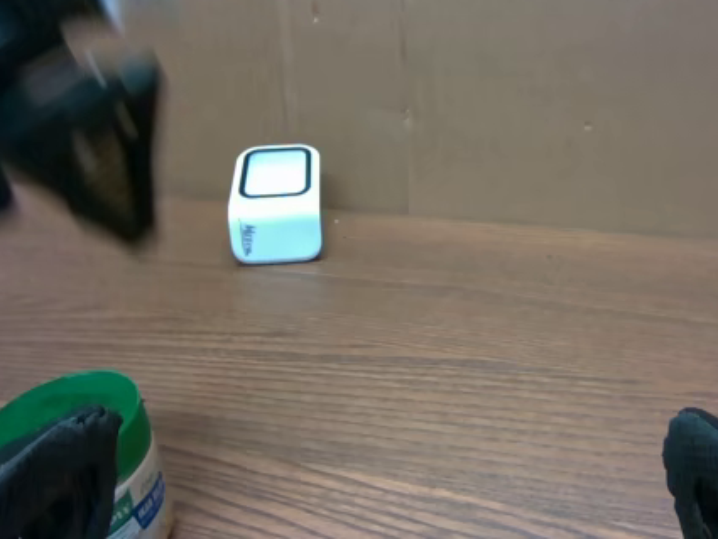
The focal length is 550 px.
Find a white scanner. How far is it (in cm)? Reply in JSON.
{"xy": [276, 220], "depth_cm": 53.0}
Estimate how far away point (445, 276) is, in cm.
52.4
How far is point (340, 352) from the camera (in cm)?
42.0
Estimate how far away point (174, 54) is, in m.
0.661
